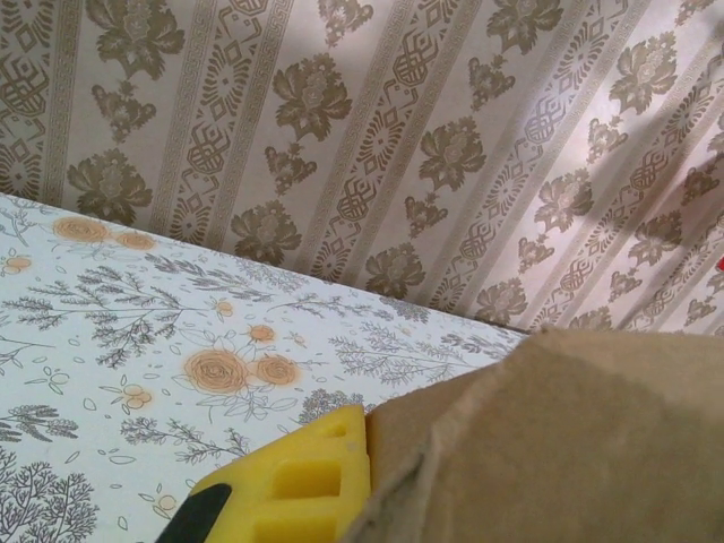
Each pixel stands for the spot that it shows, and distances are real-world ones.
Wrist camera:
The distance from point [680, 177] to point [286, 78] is 0.42 m.
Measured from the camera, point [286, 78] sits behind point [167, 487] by 0.15 m.
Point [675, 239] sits 0.51 m from the camera.
